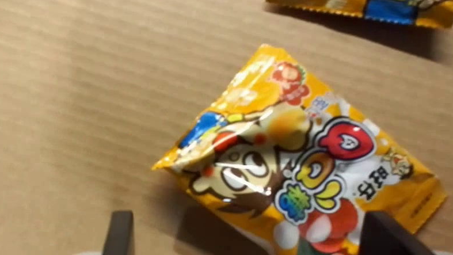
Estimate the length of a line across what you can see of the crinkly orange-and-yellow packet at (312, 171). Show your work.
Physical span ≈ 7.4 cm
Endpoints: (251, 239), (363, 115)
Apparent span = sqrt((363 - 251)^2 + (239 - 115)^2) = 167 px
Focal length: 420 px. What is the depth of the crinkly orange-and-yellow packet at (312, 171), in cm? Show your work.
Distance from the camera = focal length * physical span / apparent span = 420 * 7.4 / 167 = 18.6 cm
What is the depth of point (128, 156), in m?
0.21
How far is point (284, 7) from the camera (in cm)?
22.3
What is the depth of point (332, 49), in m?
0.22
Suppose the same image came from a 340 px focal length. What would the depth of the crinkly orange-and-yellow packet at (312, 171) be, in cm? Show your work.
Distance from the camera = focal length * physical span / apparent span = 340 * 7.4 / 167 = 15.1 cm
